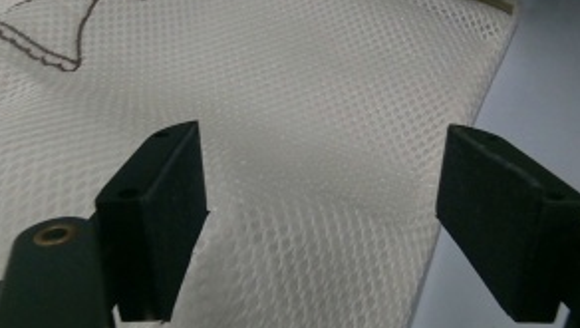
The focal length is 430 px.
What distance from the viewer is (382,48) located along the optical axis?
0.675 feet

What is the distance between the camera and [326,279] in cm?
13.5

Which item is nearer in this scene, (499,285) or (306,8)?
(499,285)

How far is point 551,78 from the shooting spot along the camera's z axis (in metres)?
0.21

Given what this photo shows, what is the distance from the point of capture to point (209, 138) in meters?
0.16

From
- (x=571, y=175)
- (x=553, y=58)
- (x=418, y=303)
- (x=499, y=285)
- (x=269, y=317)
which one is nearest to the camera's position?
(x=499, y=285)

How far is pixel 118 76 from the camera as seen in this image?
185 millimetres

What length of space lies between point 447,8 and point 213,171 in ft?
0.50

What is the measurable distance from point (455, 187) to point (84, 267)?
0.08 meters

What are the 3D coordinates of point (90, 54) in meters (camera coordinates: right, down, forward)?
(-0.088, -0.048, 0.191)

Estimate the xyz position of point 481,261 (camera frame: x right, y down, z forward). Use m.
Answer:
(0.042, 0.021, 0.093)

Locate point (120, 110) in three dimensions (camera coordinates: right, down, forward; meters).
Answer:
(-0.064, -0.020, 0.164)

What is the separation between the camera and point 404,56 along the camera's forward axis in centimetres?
20.4

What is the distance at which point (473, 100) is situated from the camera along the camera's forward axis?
0.633 feet

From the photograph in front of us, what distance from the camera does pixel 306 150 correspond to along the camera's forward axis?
17.1 centimetres

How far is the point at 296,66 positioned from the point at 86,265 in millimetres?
149

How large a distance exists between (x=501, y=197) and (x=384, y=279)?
0.07 metres

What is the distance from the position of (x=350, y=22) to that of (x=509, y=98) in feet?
0.28

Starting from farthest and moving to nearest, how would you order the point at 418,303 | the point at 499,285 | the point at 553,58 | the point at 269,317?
the point at 553,58
the point at 418,303
the point at 269,317
the point at 499,285

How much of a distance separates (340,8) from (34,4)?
14.4cm

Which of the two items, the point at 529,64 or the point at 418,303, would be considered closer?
the point at 418,303

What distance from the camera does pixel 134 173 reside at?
84 millimetres
